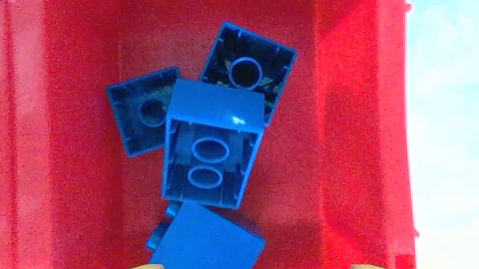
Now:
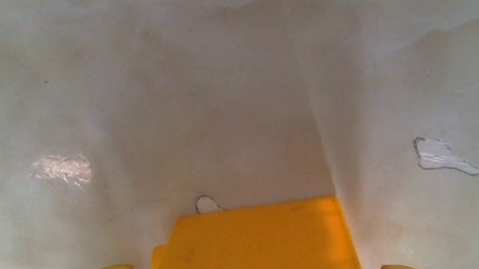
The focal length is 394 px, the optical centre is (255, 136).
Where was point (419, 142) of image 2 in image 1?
out of view
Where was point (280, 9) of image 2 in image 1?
out of view
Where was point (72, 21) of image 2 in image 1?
out of view
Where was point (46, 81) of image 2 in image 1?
out of view
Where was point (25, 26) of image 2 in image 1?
out of view
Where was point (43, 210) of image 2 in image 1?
out of view
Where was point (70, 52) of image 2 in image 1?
out of view
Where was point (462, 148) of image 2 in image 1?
out of view
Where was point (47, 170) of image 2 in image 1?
out of view
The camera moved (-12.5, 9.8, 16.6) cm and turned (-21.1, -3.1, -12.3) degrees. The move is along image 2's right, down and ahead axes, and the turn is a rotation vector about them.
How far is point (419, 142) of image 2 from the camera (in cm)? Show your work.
Same point in image 1: out of view, so can't triangulate
Estimated depth ≈ 8.6 cm
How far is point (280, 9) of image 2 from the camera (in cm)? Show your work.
Same point in image 1: out of view, so can't triangulate
Estimated depth ≈ 7.6 cm
